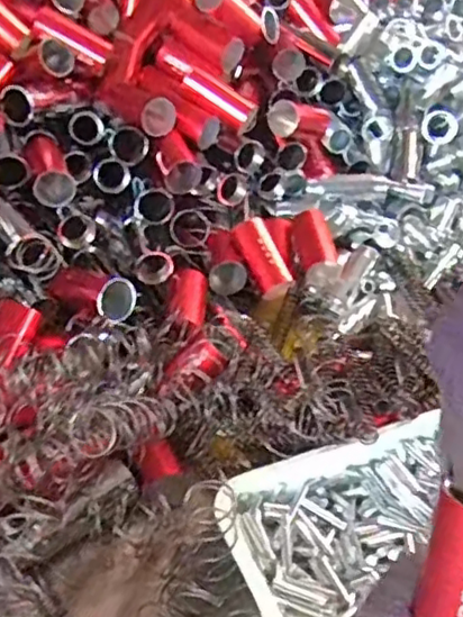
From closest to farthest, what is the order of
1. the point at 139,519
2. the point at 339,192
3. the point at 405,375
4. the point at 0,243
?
the point at 139,519
the point at 405,375
the point at 0,243
the point at 339,192

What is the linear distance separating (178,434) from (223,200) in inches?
9.24

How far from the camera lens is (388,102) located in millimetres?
698

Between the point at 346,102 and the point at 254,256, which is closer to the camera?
the point at 254,256

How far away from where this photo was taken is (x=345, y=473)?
15.81 inches

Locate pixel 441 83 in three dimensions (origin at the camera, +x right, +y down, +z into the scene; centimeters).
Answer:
(21.1, -22.6, 68.5)

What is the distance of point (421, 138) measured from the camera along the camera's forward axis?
0.658 meters

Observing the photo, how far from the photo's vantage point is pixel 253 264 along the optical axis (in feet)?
1.818

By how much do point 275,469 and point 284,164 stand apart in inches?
13.22

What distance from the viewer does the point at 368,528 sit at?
38.9 centimetres

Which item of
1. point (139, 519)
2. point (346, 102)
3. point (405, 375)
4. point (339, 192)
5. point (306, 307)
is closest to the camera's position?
point (139, 519)

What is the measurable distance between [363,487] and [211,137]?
0.332 meters

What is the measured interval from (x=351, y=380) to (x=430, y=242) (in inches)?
7.81

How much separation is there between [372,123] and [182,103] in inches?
7.94

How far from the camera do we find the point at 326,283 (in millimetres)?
565

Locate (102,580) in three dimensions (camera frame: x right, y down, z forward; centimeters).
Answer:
(-7.0, 14.8, 37.3)

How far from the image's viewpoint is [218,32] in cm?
61.8

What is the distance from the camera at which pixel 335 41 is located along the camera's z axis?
71.5 centimetres

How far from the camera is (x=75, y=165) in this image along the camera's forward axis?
0.592 meters

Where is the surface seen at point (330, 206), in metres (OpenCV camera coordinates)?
(0.089, -0.092, 0.612)

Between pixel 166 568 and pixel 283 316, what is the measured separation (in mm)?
230

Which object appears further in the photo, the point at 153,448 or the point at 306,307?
the point at 306,307

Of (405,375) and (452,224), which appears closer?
(405,375)
